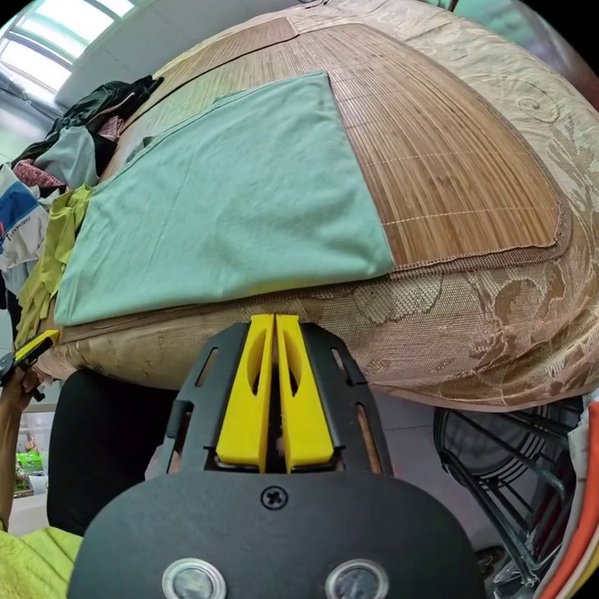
the surface at x=173, y=462 distance to camera: 49 mm
the surface at x=341, y=180 observed depth: 187 mm
distance camera to the surface at x=257, y=168: 231 mm
